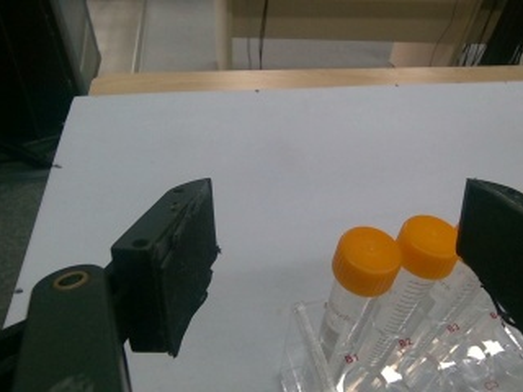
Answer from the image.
Question: The orange cap at (x=366, y=262) less wide than 3 centimetres?
Answer: yep

Question: How far off is the orange cap at (x=366, y=262) from whoever took this picture? No need to be exact. Write numbers in words.
Answer: eleven centimetres

